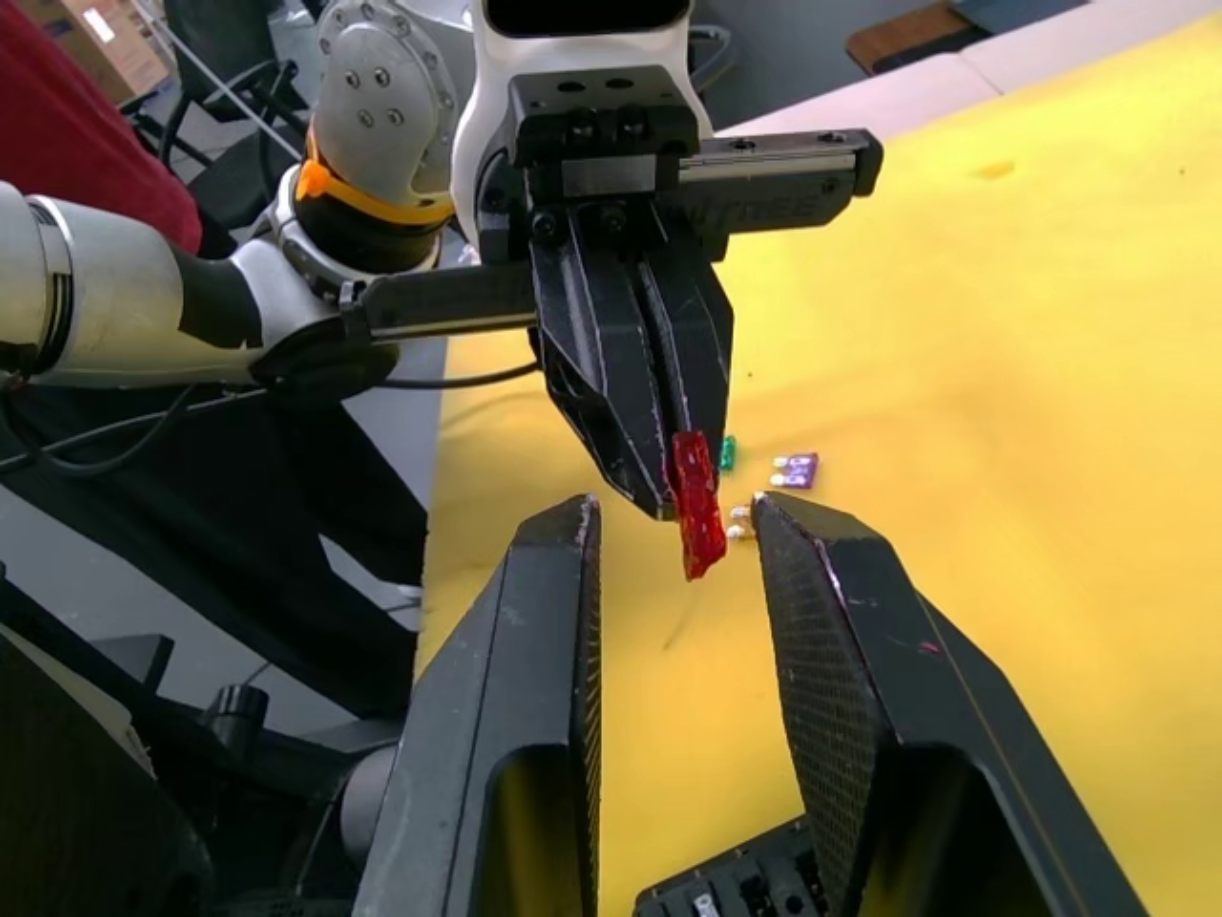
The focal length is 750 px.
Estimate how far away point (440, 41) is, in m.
0.221
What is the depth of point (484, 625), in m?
0.070
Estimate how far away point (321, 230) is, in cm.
28.7
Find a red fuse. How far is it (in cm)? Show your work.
Location: (701, 530)
Endpoints: (688, 433), (707, 569)
Apparent span = √((707 − 688)² + (569 − 433)²) = 137 px
Physical span ≈ 2.0 cm
Distance = focal length × physical span / apparent span = 750 × 2.0 / 137 = 10.9 cm
